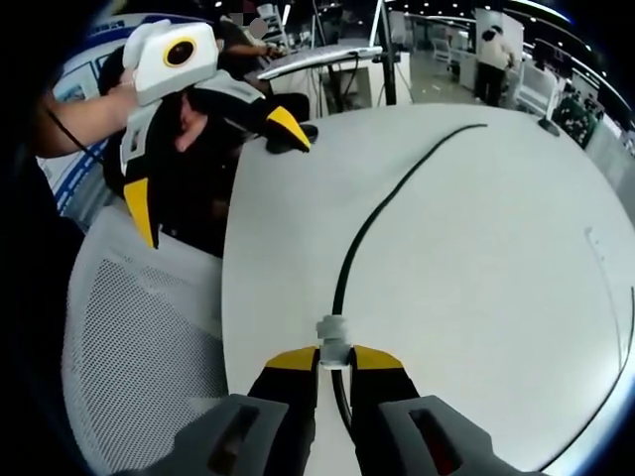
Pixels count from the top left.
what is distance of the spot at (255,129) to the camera Somewhere near 0.161 m.
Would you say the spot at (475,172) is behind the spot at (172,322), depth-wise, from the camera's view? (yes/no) yes
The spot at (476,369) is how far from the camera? 0.128 m or so.
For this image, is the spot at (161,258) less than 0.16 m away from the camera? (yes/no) no
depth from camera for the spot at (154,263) 0.195 m.
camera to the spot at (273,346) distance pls Estimated at 0.178 m.
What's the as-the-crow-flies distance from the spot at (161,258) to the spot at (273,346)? Close to 0.179 m.
